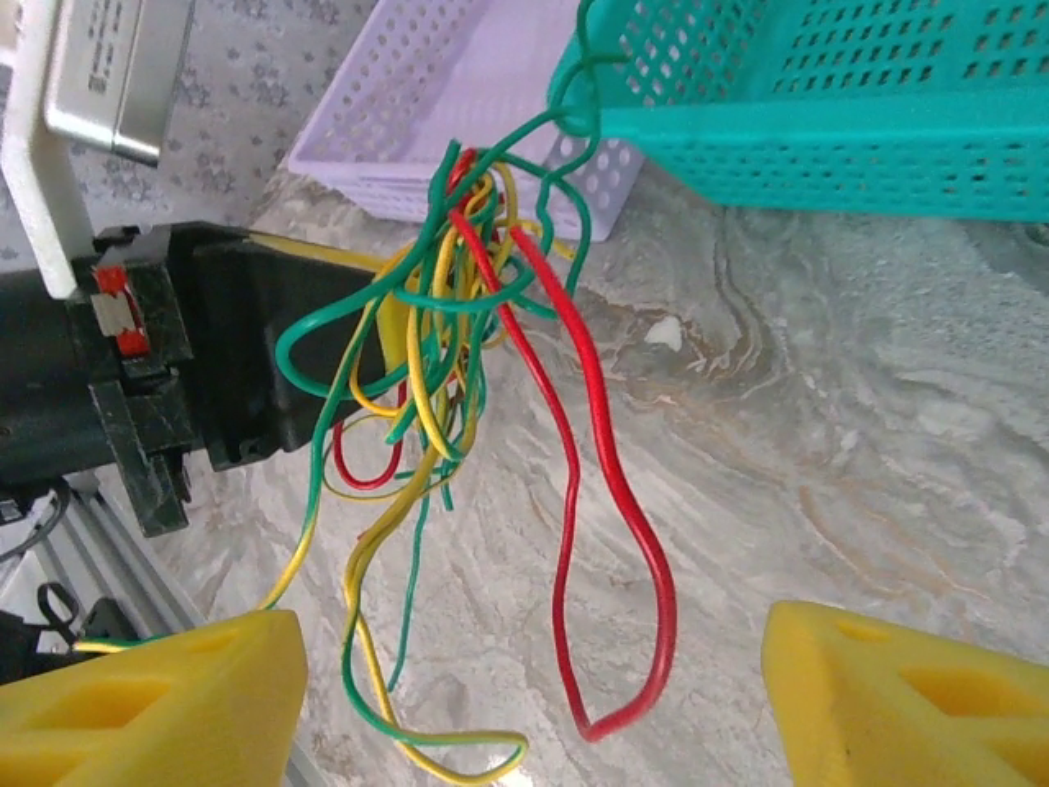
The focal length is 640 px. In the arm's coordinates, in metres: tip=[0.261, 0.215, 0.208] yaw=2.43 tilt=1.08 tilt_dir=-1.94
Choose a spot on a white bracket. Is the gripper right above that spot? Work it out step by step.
White bracket: at (35, 156)
Going straight down, the gripper lands at: (813, 711)
Gap right in the image ~ -0.087 m
Gap up in the image ~ 0.101 m
Image right, in the arm's axes = (cos(yaw), sin(yaw)) = (cos(2.43), sin(2.43)) = (-0.757, 0.653)
Image up, in the arm's axes = (-sin(yaw), cos(yaw)) = (-0.653, -0.757)
Move = gap right * image right + gap up * image up = -0.087 * (-0.757, 0.653) + 0.101 * (-0.653, -0.757) = (0.000, -0.133) m
Goal = tip + move = (0.261, 0.215) + (0.000, -0.133) = (0.261, 0.082) m
Length of the move = sqrt(0.000**2 + (-0.133)**2) = 0.133 m
Lined up (within 0.02 m)? 0.133 >= 0.02, so no
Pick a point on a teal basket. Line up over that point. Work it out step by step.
Teal basket: at (905, 107)
Going straight down, the gripper lands at: (813, 711)
Gap right in the image ~ 0.086 m
Gap up in the image ~ 0.150 m
Image right, in the arm's axes = (cos(yaw), sin(yaw)) = (cos(2.43), sin(2.43)) = (-0.757, 0.653)
Image up, in the arm's axes = (-sin(yaw), cos(yaw)) = (-0.653, -0.757)
Move = gap right * image right + gap up * image up = 0.086 * (-0.757, 0.653) + 0.150 * (-0.653, -0.757) = (-0.163, -0.057) m
Goal = tip + move = (0.261, 0.215) + (-0.163, -0.057) = (0.098, 0.158) m
Length of the move = sqrt((-0.163)**2 + (-0.057)**2) = 0.173 m
Lined up already (within 0.02 m)? 0.173 >= 0.02, so no
